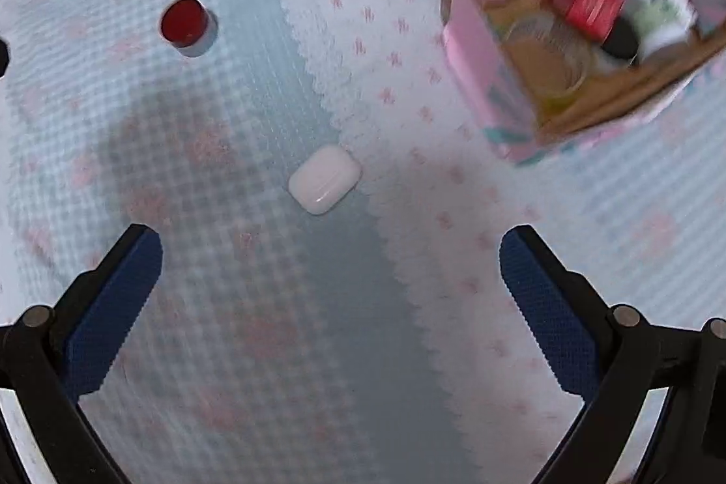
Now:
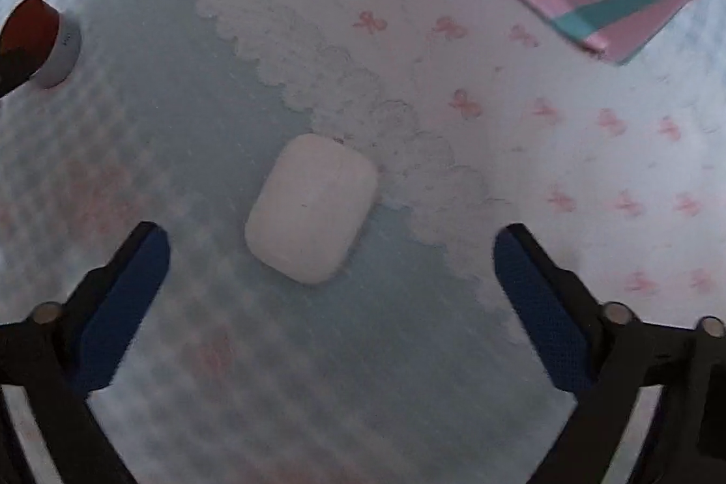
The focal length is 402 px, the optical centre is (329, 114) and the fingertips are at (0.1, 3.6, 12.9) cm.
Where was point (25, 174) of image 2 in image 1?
[159, 105]
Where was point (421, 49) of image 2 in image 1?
[406, 120]
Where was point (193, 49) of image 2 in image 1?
[289, 73]
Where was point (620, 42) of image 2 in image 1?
[514, 154]
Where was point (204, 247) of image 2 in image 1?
[263, 181]
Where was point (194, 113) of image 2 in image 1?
[280, 110]
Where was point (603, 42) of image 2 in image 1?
[505, 151]
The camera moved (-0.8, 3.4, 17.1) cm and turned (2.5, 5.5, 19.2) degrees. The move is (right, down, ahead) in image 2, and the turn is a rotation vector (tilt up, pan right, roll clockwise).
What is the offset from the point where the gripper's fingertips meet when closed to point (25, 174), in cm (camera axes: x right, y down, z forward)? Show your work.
Match in image 1: (159, 105)
Lens distortion: too large to triangulate
Depth ≈ 20.4 cm
Right of the camera ≈ -19.8 cm
Down from the camera ≈ 3.9 cm
Offset = (right, down, depth) - fingertips = (-19.8, 3.9, 20.4) - (0.1, 3.6, 12.9) = (-19.9, 0.3, 7.5) cm
Between the fingers? no
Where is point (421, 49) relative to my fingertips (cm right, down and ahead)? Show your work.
Match in image 1: (406, 120)
Lens distortion: small
Corrected for the turn = (406, 120) rotated by (-2.5, -5.5, -19.2) degrees = (368, 118)
Disparity in y = 118 - 49 = 69 px
Pixels from centre = 118 - 114 = 4 px
Depth = (focal length · move down - pixels from centre · move ahead) / disparity = (402 · 3.4 - 4 · 17.1) / 69 = (1366.8 - 68.4) / 69 = 1298.4 / 69 = 18.8 cm
Right of the camera = (x - centre x) · depth / focal length = (421 - 329) · 18.8 / 402 = 4.3 cm
Down from the camera = (y - centre y) · depth / focal length = (49 - 114) · 18.8 / 402 = -3.0 cm
Offset = (right, down, depth) - fingertips = (4.3, -3.0, 18.8) - (0.1, 3.6, 12.9) = (4.2, -6.6, 5.9) cm
Between the fingers? no
